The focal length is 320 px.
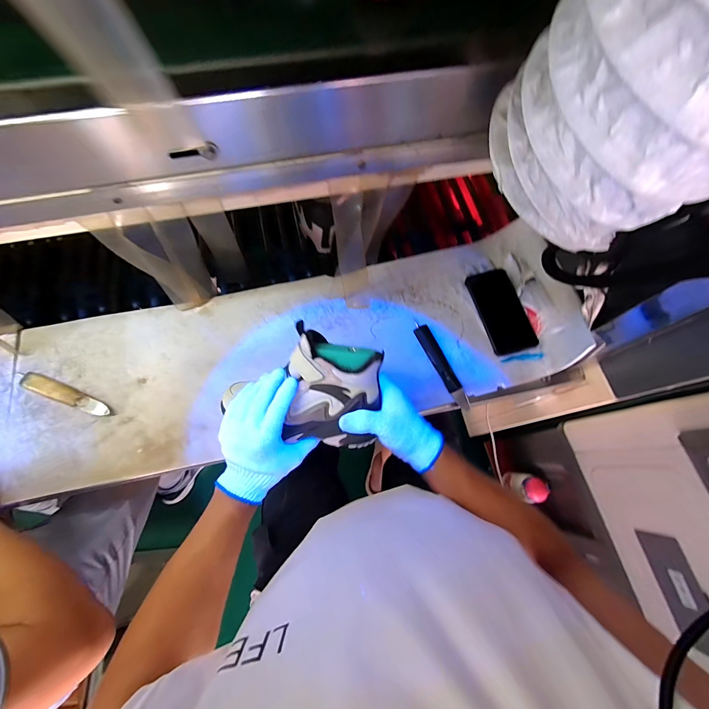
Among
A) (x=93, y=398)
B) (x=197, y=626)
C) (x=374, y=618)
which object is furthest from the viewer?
(x=93, y=398)

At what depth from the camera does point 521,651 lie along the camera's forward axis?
20.3 cm

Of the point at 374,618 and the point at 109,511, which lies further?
the point at 109,511

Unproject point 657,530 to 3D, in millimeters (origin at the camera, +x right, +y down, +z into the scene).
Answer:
(551, 320, 580)

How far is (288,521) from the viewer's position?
575 mm

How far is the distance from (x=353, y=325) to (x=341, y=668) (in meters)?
0.464

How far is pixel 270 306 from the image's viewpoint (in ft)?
1.966

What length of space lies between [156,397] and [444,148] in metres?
0.581

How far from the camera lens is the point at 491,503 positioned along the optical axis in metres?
0.432

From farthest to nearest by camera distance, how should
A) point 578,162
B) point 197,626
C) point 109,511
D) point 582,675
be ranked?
1. point 109,511
2. point 197,626
3. point 578,162
4. point 582,675

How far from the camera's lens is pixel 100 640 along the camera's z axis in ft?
1.312

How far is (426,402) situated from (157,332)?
49.8 cm

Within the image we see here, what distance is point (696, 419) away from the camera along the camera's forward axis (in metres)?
0.483

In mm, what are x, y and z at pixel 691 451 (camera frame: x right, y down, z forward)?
(519, 149, 492)

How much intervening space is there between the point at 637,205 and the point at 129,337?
28.65 inches

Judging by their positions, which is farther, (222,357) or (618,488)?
(618,488)

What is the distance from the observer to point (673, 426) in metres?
0.510

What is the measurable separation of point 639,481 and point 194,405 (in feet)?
2.697

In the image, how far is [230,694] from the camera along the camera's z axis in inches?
9.17

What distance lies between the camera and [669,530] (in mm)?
559

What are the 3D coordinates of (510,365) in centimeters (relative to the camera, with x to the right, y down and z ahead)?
(27.9, 2.0, 57.0)

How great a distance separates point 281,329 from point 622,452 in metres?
0.705

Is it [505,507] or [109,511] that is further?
[109,511]
